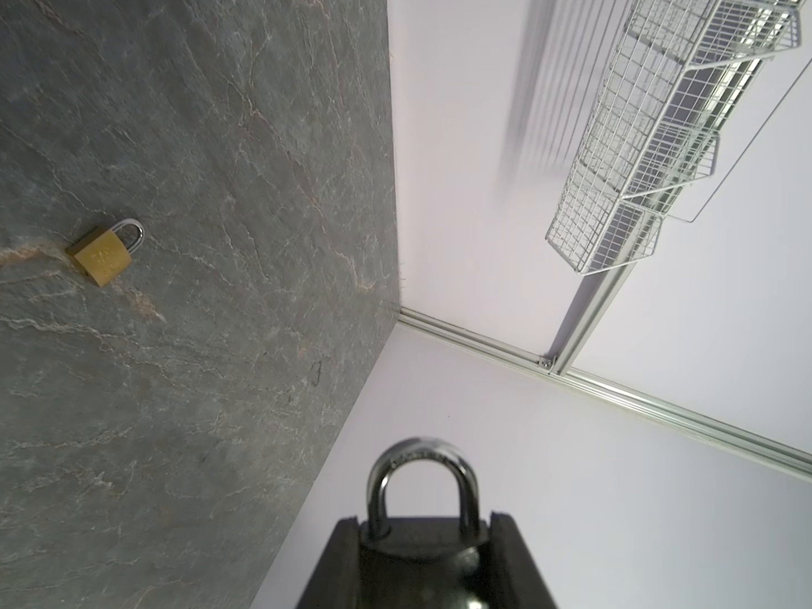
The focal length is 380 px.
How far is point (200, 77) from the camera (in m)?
0.255
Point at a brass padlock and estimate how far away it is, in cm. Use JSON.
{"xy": [422, 567], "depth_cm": 7.5}
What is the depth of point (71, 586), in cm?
27.9
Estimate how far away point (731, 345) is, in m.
0.639
